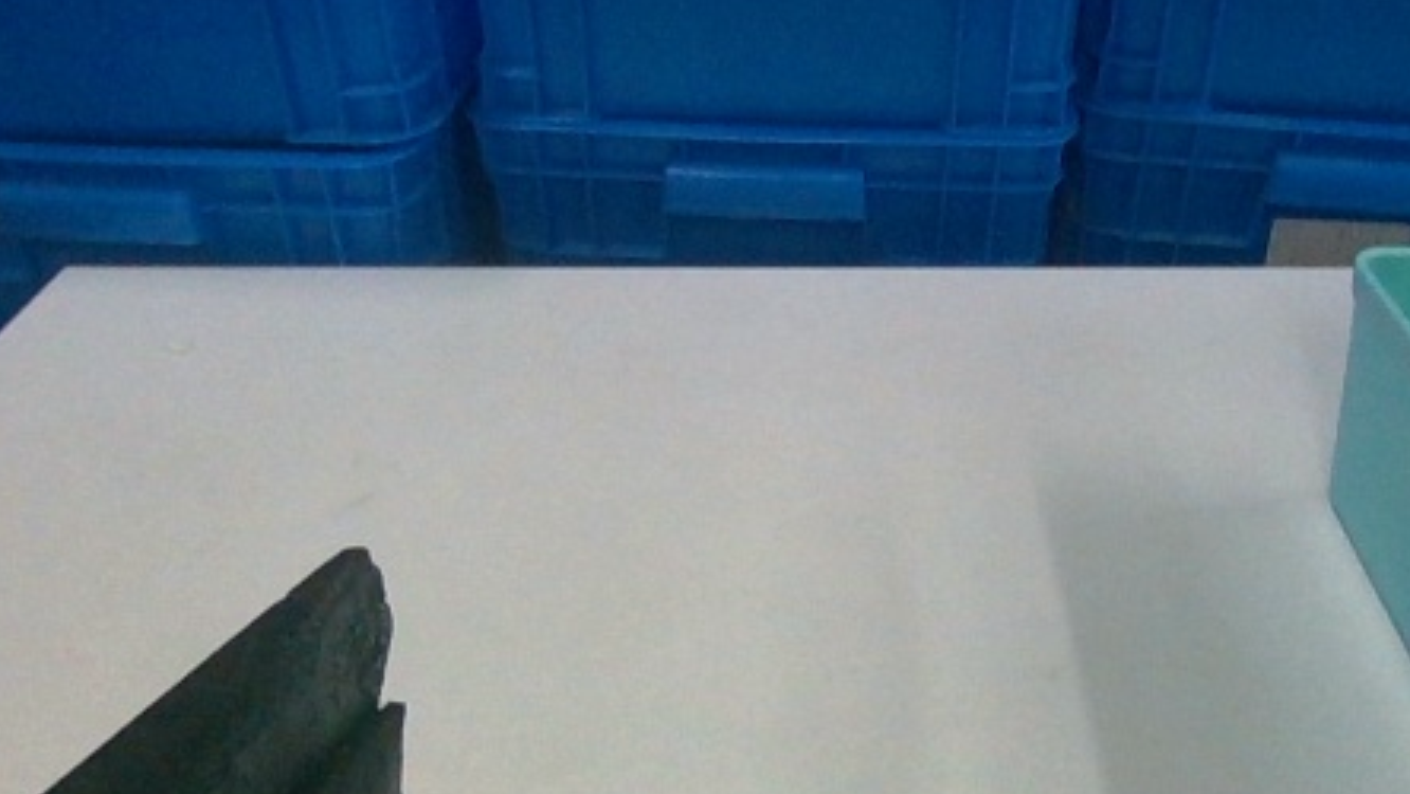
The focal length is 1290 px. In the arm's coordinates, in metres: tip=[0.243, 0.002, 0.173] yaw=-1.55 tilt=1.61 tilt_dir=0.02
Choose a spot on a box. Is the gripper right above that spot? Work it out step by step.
Box: pixel (1402, 404)
Spot straight below the gripper: below the picture
Error right in the picture ≈ 0.184 m
Error up in the picture ≈ 0.267 m
Picture right, in the arm's axes = (cos(yaw), sin(yaw)) = (cos(-1.55), sin(-1.55)) = (0.021, -1.000)
Picture up, in the arm's axes = (-sin(yaw), cos(yaw)) = (1.000, 0.021)
Move = error right × picture right + error up × picture up = 0.184 × (0.021, -1.000) + 0.267 × (1.000, 0.021) = (0.271, -0.178) m
Goal = tip + move = (0.243, 0.002) + (0.271, -0.178) = (0.514, -0.176) m
Length of the move = √(0.271² + (-0.178)²) = 0.324 m
Lined up (within 0.02 m)? 0.324 ≥ 0.02, so no
